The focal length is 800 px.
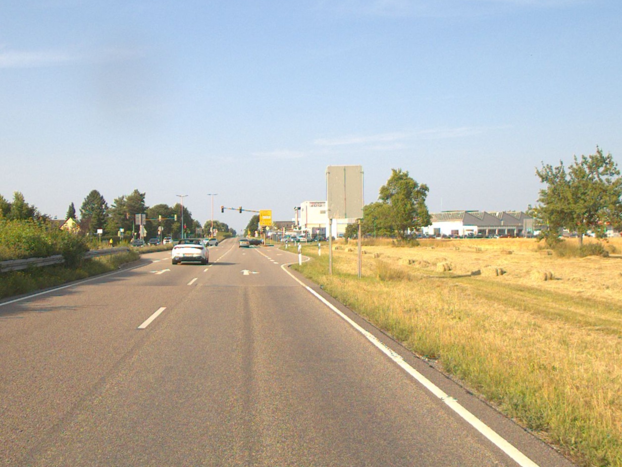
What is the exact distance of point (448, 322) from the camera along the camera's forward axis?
1423 centimetres

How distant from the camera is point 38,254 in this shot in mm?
24448

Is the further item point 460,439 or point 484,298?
point 484,298

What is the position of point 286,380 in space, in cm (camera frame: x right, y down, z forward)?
(-26, 149, 849)

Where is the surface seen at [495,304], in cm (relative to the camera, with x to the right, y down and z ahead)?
(470, 174, 2076)

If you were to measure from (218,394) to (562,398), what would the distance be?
3.21 meters

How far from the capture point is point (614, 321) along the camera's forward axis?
1694cm

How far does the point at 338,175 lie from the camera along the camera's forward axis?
1263 inches

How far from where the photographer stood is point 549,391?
783cm

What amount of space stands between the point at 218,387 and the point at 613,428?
12.2ft

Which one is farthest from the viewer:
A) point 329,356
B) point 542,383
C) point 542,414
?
point 329,356

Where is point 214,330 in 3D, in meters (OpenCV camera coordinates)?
(-1.60, 1.52, 13.14)

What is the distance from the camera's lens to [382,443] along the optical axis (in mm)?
6042

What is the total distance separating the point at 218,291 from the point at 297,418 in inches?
620

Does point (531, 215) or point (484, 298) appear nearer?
point (484, 298)

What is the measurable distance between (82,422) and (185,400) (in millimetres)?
1129

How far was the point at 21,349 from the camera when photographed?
10.5 metres

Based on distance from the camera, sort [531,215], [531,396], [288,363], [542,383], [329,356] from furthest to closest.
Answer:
[531,215] > [329,356] > [288,363] > [542,383] > [531,396]

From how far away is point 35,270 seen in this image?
77.9 ft

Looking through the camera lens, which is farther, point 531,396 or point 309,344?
point 309,344

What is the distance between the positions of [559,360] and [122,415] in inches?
233

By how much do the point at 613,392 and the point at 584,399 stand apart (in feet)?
1.60

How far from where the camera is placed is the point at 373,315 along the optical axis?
620 inches
